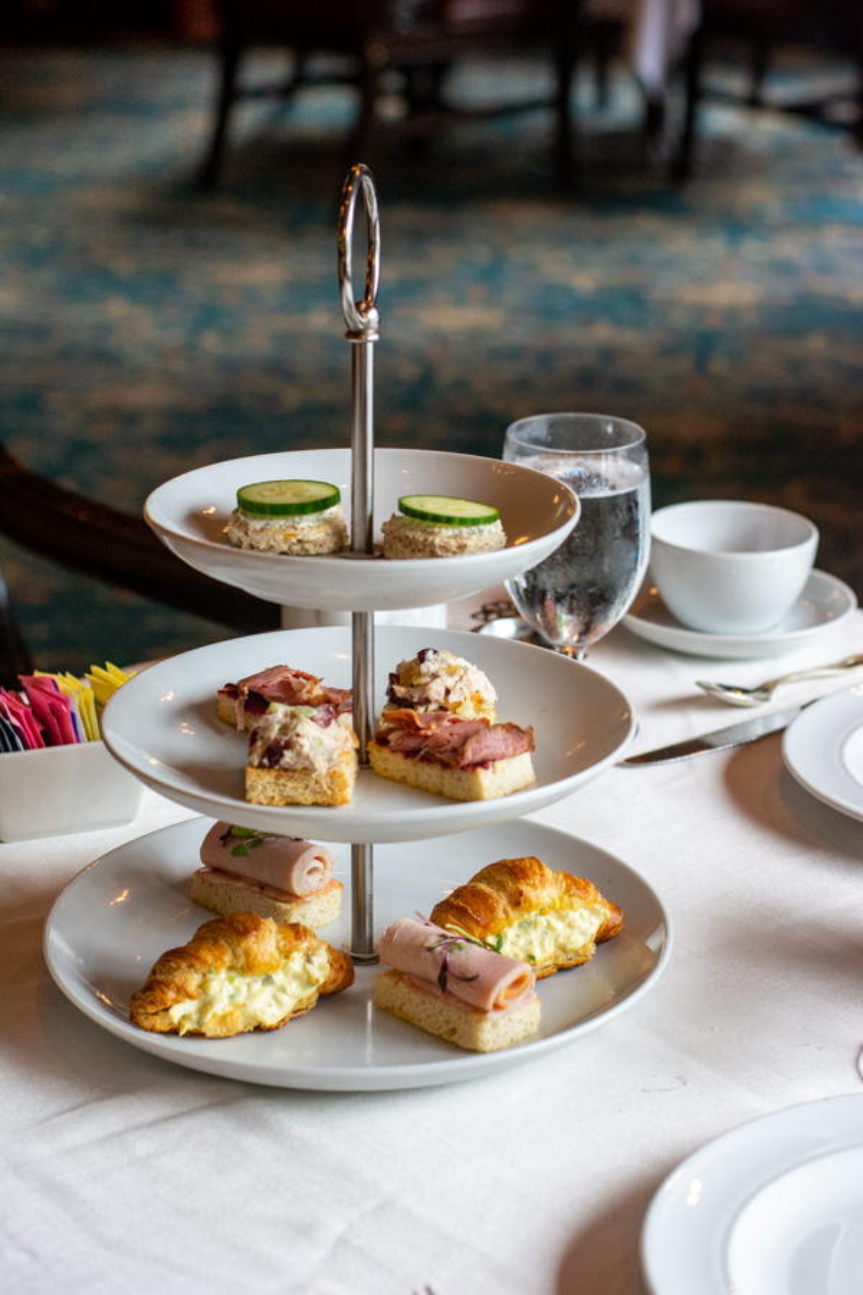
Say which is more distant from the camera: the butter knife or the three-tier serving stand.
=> Seen from the camera, of the butter knife and the three-tier serving stand the further one is the butter knife.
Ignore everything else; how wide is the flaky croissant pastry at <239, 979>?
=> The flaky croissant pastry at <239, 979> is approximately 4.4 cm in width.
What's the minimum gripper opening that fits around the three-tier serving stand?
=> The width of the three-tier serving stand is 21.0 cm.
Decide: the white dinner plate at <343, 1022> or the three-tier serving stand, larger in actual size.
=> Between the white dinner plate at <343, 1022> and the three-tier serving stand, the one that would be longer end to end is the three-tier serving stand.
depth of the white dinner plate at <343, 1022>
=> The white dinner plate at <343, 1022> sits 90.8 cm from the camera.
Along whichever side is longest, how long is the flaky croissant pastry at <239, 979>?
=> The physical length of the flaky croissant pastry at <239, 979> comes to roughly 8.7 cm.
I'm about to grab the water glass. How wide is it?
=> Edge to edge, the water glass spans 8.6 cm.
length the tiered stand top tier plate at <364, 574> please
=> The object referred to as the tiered stand top tier plate at <364, 574> is roughly 16.5 cm long.
